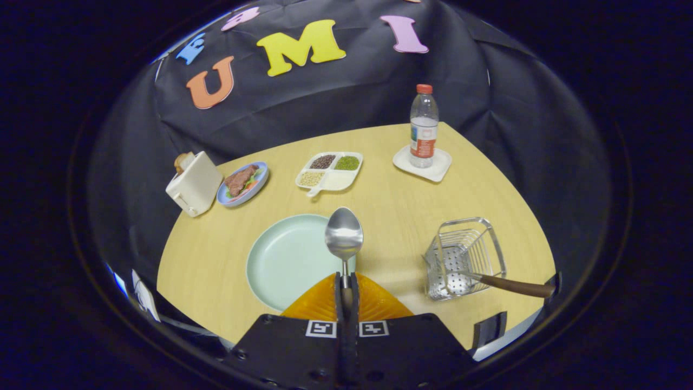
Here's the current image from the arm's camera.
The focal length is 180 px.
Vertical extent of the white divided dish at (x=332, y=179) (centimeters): 1.6
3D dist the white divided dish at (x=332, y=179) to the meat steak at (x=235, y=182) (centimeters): 31.8
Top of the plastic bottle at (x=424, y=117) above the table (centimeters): 23.3
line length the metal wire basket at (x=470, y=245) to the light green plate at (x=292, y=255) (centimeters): 30.8
